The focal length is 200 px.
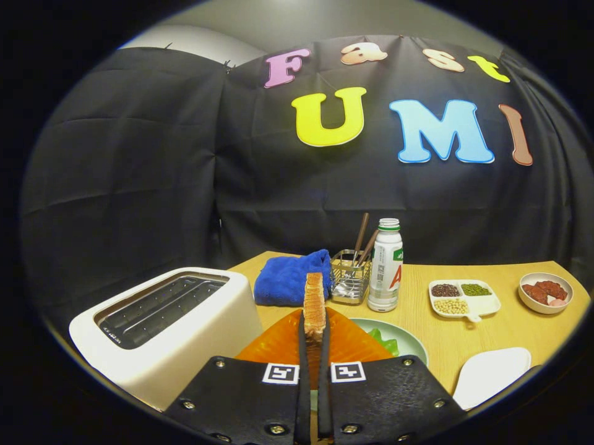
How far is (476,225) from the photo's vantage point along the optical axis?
472 millimetres

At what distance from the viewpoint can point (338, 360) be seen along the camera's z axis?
0.229 feet

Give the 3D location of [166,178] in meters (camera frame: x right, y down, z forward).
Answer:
(-0.578, -0.227, 0.741)

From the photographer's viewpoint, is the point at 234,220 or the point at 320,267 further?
the point at 234,220

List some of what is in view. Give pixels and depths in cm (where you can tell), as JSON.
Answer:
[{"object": "orange plate", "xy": [279, 343], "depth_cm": 9.0}, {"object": "toaster", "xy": [161, 327]}, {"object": "bread slice", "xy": [314, 303], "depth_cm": 13.5}, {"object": "greens", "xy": [387, 344]}]

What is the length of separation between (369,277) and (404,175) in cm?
40.8

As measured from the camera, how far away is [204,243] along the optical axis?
94.4cm

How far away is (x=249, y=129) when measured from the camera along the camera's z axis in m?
0.847

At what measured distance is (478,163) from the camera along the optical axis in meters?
0.434

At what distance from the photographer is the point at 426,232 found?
56.5cm

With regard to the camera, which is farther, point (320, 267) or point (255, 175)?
point (255, 175)

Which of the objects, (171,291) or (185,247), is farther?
(185,247)

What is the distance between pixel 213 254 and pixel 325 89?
1.044 m

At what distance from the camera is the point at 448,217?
522 millimetres

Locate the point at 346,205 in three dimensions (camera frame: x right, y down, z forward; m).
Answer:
(0.170, -0.069, 0.687)

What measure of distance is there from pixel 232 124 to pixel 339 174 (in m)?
0.649

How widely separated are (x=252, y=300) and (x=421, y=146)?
68.5 centimetres

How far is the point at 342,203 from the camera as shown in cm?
69.2
